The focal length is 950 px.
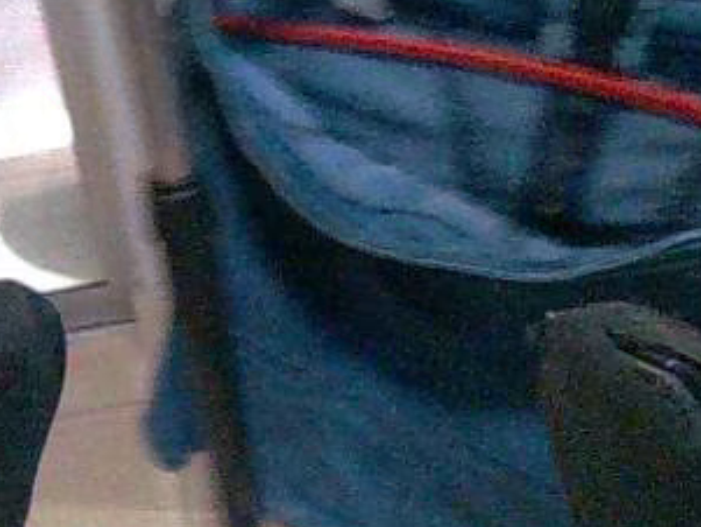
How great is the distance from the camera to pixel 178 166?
0.374 metres

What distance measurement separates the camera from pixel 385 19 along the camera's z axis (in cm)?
42.1

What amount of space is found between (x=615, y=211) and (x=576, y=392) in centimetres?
31.6

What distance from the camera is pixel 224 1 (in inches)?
17.03

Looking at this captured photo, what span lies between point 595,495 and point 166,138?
0.302 meters

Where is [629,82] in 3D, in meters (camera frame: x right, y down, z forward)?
(0.105, -0.069, 0.382)

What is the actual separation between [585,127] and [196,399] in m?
0.206

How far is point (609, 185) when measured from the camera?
0.397 metres

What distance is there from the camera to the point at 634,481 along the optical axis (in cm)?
8.4

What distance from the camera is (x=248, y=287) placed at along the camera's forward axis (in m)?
0.455

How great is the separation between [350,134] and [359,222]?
63 millimetres

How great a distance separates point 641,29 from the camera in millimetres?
378

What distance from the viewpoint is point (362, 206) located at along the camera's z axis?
1.292 feet

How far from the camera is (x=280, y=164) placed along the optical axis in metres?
0.395

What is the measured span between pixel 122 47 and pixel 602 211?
0.660 feet

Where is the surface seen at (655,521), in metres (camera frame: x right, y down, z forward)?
(0.024, 0.021, 0.081)

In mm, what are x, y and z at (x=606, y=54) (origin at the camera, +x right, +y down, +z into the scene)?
(98, -81, 387)
